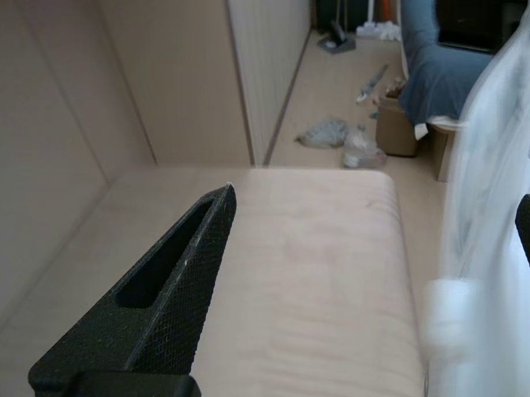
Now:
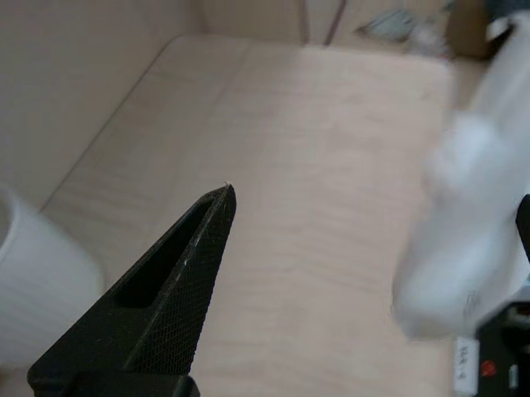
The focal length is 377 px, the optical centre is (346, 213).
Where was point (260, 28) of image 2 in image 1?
[208, 154]
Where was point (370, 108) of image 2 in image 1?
[320, 219]
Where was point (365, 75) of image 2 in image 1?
[312, 189]
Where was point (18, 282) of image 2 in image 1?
out of view
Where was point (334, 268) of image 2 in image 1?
[303, 389]
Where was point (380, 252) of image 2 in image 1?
[349, 364]
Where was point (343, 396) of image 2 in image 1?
out of view
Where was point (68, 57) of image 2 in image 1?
[9, 200]
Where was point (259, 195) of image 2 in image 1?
[217, 319]
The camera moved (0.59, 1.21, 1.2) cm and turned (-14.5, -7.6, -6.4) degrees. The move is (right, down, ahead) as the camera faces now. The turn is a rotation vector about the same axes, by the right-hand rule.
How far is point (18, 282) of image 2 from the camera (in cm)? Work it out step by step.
Match in image 1: out of view, so can't triangulate
Depth ~ 21.8 cm
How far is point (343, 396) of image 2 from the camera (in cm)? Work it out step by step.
Match in image 1: out of view, so can't triangulate
Depth ~ 23.7 cm
